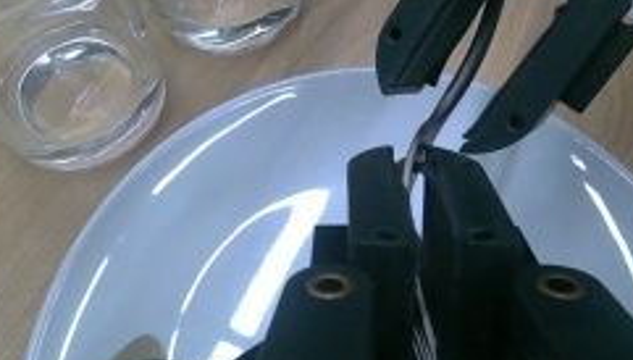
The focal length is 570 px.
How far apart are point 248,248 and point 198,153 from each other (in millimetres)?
36

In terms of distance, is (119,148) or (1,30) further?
(119,148)

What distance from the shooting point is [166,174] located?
0.625ft

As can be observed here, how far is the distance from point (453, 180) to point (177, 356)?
122mm

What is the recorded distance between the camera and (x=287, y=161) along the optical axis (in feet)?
0.662

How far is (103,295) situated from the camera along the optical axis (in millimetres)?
179

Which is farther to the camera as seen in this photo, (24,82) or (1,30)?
(24,82)

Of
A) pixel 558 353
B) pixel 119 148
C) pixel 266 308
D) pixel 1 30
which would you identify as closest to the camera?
pixel 558 353

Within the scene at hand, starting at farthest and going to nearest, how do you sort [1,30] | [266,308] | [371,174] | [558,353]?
[266,308]
[1,30]
[371,174]
[558,353]

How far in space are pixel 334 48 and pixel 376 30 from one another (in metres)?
0.020

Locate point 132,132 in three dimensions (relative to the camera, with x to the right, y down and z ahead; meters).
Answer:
(-0.067, -0.018, 0.214)

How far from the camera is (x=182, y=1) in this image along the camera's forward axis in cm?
21.0

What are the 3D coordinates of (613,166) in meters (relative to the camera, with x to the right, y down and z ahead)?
(0.098, -0.004, 0.181)

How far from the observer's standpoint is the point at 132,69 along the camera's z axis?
194mm

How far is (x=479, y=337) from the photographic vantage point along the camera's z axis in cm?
8.1

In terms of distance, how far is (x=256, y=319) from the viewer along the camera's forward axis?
0.612ft

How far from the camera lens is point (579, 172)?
187 mm

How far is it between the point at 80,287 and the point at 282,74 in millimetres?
109

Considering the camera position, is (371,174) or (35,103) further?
(35,103)

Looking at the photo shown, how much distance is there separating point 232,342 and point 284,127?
0.242 feet

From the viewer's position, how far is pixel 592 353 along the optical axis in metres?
0.060

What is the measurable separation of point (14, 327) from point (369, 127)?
0.136 meters

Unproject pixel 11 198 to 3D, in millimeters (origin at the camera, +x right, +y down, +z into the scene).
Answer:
(-110, 7, 214)
